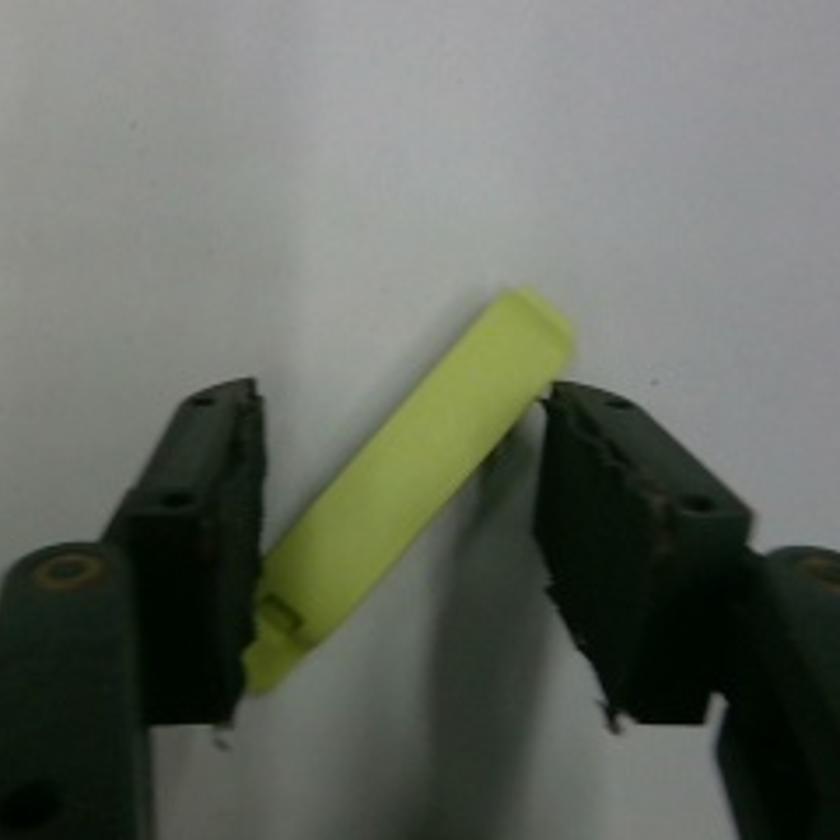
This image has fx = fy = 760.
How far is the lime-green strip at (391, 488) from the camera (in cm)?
10.9
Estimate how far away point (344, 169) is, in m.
0.117
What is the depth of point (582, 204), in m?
0.116
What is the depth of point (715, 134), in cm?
11.8
